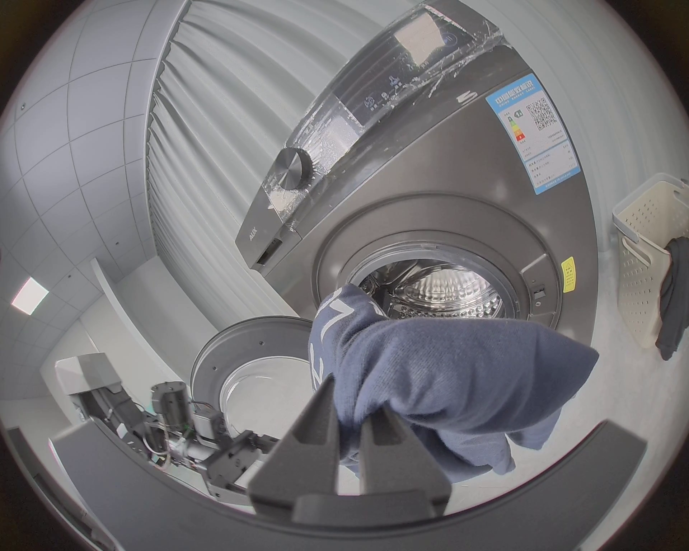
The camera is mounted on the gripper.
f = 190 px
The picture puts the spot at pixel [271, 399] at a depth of 0.355 metres.
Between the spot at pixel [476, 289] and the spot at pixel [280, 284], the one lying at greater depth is the spot at pixel [476, 289].
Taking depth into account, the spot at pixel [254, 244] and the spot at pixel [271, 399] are 0.349 metres apart.
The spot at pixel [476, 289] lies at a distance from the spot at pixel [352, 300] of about 0.574 metres.
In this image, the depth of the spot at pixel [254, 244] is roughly 0.376 metres.
